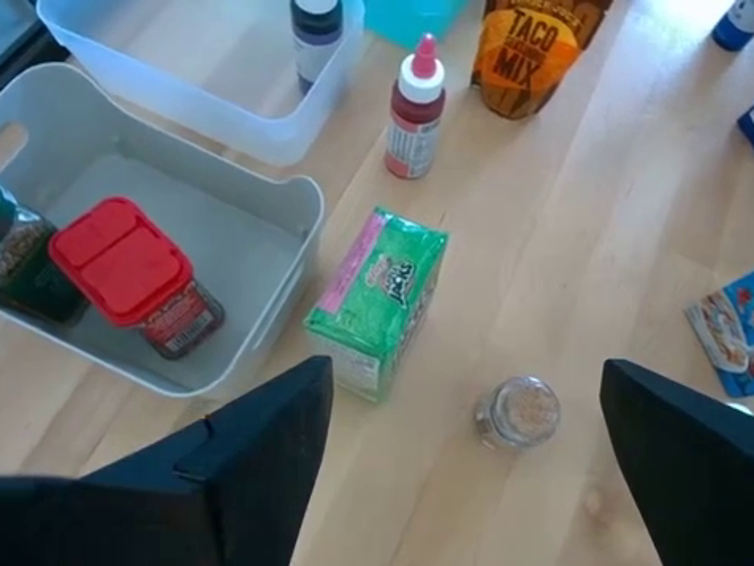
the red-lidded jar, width Around 4.7 cm across.
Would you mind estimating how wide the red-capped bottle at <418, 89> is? roughly 3.3 cm
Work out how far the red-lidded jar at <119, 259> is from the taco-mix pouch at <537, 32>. approx 30.1 cm
